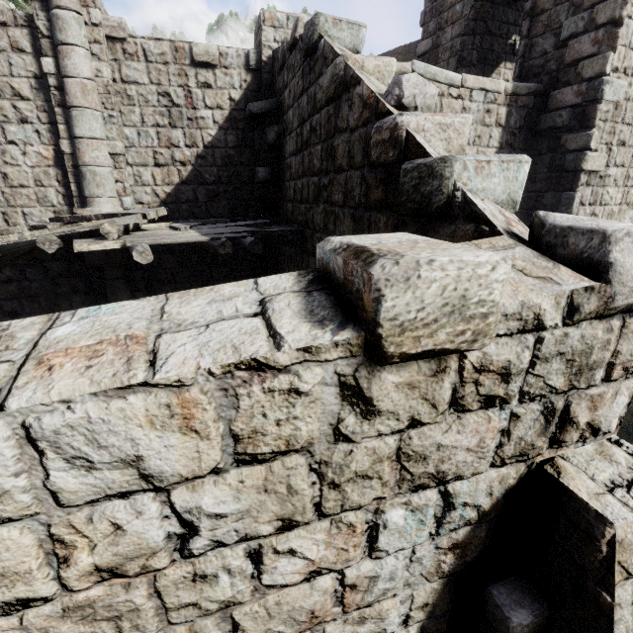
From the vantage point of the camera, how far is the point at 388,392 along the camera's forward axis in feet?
4.94

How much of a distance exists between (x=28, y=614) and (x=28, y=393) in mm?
1058

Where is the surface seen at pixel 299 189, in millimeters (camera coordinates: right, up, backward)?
(-367, 2692, -6703)

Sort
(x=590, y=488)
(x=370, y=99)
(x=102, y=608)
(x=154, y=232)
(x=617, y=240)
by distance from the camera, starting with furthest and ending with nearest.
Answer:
(x=154, y=232) → (x=370, y=99) → (x=590, y=488) → (x=617, y=240) → (x=102, y=608)

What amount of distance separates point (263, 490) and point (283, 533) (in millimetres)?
340

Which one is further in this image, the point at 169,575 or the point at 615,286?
the point at 615,286

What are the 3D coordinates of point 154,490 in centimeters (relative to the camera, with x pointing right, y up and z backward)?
(-68, -73, -132)

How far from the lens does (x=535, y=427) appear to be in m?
1.96

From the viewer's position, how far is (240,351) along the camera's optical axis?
1268mm

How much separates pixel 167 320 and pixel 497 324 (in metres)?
1.57

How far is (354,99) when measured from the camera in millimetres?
3990

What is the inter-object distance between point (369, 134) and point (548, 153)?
6.23 m

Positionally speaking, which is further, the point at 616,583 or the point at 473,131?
the point at 473,131

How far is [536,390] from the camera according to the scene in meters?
1.83

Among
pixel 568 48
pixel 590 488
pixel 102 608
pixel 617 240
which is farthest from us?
pixel 568 48

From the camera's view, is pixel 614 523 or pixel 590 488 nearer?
pixel 614 523

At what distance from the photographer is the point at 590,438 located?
221 centimetres

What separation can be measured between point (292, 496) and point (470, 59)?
1196cm

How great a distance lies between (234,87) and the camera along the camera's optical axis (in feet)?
28.3

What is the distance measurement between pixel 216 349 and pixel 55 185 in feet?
33.2

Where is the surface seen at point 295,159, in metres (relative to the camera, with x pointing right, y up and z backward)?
(-0.46, 3.38, -6.82)

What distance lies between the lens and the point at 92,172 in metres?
7.87

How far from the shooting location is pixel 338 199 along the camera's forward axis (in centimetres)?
473
